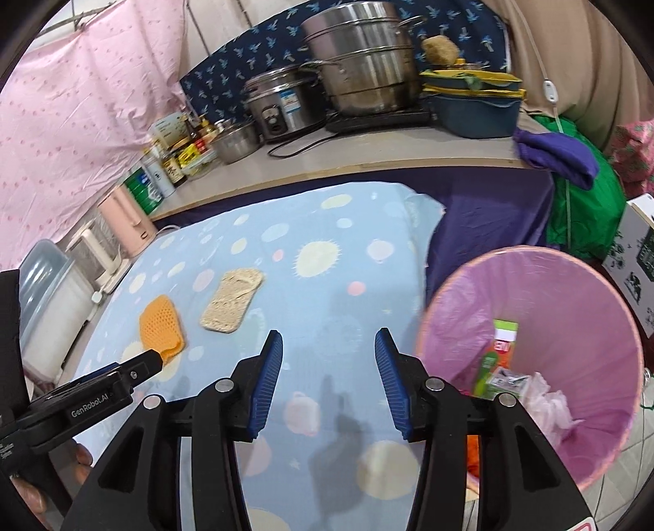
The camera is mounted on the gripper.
- Find the counter. Give the pixel, then the depth in centimetres.
- 388,159, 42.1cm
- In this photo, does the point at 383,289 lie less than 10cm from the point the shot was taken from?
- no
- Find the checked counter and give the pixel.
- This photo doesn't show any checked counter.
